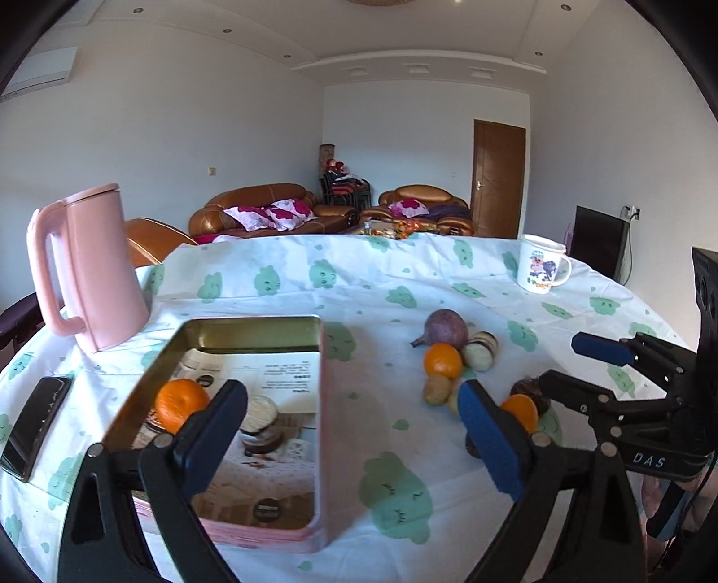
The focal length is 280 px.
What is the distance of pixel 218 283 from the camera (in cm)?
40.8

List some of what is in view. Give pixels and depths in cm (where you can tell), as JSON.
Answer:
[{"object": "pink tin box", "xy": [320, 404], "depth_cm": 16.3}, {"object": "phone", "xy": [38, 426]}]

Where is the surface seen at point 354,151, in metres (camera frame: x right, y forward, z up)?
(0.051, 4.164, 2.665)

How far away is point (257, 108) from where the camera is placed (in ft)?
8.787

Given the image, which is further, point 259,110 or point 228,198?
point 259,110

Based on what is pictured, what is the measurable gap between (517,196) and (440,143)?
1493 millimetres

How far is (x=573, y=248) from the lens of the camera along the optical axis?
161.6cm

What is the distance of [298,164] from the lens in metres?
3.798

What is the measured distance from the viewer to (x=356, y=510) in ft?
0.440

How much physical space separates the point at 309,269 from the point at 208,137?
286.5 centimetres

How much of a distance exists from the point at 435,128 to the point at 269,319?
4575 millimetres

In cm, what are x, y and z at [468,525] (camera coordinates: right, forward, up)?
(7.2, 11.7, -13.5)

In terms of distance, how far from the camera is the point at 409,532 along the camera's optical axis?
0.119 meters

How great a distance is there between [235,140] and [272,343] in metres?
3.287

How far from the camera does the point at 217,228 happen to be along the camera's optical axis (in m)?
2.247

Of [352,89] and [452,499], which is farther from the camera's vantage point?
[352,89]

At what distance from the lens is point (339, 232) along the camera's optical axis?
323.5 cm

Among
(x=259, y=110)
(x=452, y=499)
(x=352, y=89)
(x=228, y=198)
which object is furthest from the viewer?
(x=352, y=89)
